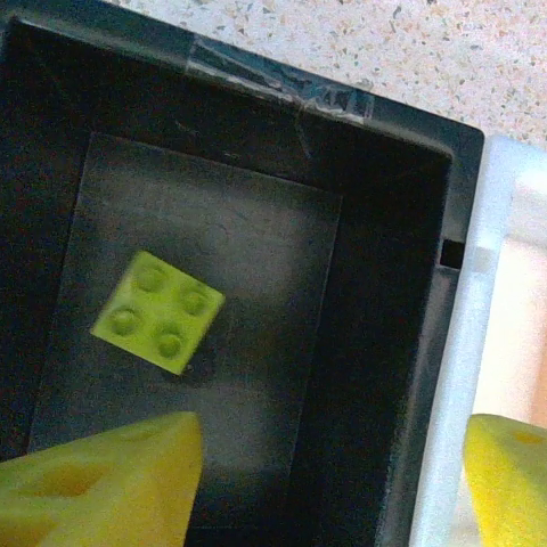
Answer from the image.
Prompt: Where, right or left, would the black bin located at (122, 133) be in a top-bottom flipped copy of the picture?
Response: left

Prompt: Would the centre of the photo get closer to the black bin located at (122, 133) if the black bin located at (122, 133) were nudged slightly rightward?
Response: yes

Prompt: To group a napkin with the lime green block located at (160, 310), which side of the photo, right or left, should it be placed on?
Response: left

